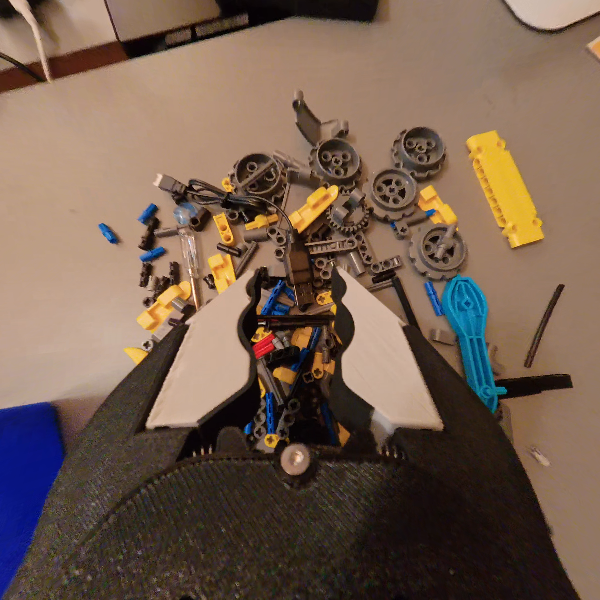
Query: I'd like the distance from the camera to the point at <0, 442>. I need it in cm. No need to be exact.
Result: 12
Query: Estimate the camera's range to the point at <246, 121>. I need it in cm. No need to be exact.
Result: 19
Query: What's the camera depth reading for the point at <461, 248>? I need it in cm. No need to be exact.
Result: 17
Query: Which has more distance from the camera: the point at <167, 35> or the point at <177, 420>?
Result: point at <167, 35>
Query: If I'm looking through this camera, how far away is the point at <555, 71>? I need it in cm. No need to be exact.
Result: 21
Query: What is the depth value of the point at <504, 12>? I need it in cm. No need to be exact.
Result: 21
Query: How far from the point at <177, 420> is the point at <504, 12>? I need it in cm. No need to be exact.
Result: 38
